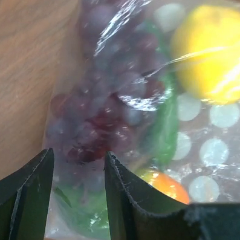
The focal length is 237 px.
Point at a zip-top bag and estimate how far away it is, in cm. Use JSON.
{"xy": [221, 151], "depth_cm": 25.0}
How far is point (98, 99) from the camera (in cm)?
16.9
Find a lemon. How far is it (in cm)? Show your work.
Position in the image: (217, 51)
Opposite edges: (196, 96), (238, 11)
Size in the image = sqrt((238 - 196)**2 + (96 - 11)**2) = 95 px
Actual size ~ 7.2 cm
Depth = focal length * actual size / size in the image = 237 * 7.2 / 95 = 18.0 cm
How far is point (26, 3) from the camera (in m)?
0.203
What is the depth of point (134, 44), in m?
0.173
